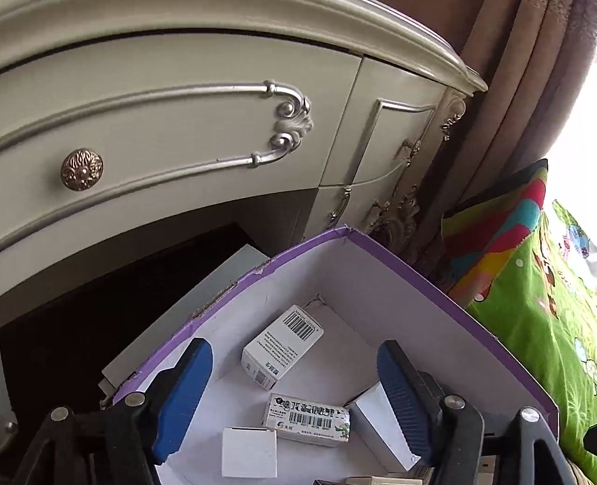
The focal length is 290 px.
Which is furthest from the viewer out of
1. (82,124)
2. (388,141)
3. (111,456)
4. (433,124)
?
(433,124)

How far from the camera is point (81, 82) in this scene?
10.4 cm

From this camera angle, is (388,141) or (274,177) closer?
(274,177)

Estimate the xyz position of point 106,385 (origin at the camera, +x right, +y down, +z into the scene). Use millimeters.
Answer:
(-186, 134, 204)

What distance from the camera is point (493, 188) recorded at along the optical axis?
1.457 ft

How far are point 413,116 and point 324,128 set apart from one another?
0.488 ft

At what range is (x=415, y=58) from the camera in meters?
0.213

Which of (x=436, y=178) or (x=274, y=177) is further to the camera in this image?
(x=436, y=178)

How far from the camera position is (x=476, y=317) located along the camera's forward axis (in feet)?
0.755

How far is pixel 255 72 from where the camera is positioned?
17.6 centimetres

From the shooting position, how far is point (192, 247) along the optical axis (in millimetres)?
912

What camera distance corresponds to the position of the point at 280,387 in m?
0.243

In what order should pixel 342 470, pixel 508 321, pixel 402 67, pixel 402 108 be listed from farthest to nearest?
pixel 402 108
pixel 402 67
pixel 508 321
pixel 342 470

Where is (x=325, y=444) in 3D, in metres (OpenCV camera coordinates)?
(0.025, 0.175, 0.204)

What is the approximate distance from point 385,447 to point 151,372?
0.199 m

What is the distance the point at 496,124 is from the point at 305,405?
56.9 cm

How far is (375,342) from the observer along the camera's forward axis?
295 mm

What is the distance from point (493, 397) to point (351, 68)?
1.115 feet

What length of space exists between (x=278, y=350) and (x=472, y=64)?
591 millimetres

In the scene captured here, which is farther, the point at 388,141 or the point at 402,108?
the point at 388,141

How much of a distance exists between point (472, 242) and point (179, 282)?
796 millimetres

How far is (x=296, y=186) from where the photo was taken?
28.8 centimetres

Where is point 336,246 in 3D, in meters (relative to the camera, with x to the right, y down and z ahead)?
(0.034, 0.004, 0.261)
